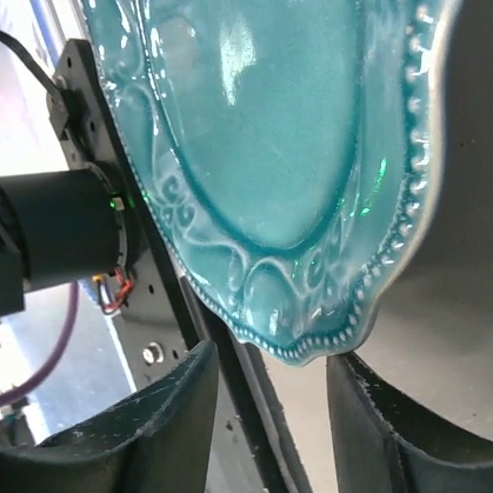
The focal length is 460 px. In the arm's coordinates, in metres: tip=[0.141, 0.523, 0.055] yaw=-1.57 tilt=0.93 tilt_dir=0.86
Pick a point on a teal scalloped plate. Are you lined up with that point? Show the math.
Teal scalloped plate: at (242, 73)
Where the gripper would land if it went straight down: (344, 317)
Gap right in the picture ≈ -0.035 m
Gap up in the picture ≈ 0.085 m
Picture right, in the arm's axes = (cos(yaw), sin(yaw)) = (cos(-1.57), sin(-1.57)) = (0.001, -1.000)
Picture up, in the arm's axes = (-sin(yaw), cos(yaw)) = (1.000, 0.001)
Move = gap right · picture right + gap up · picture up = -0.035 · (0.001, -1.000) + 0.085 · (1.000, 0.001) = (0.085, 0.035) m
Target = tip + move = (0.141, 0.523) + (0.085, 0.035) = (0.226, 0.558) m
Length of the move = √(0.085² + 0.035²) = 0.092 m
Lined up (within 0.02 m)? 0.092 ≥ 0.02, so no
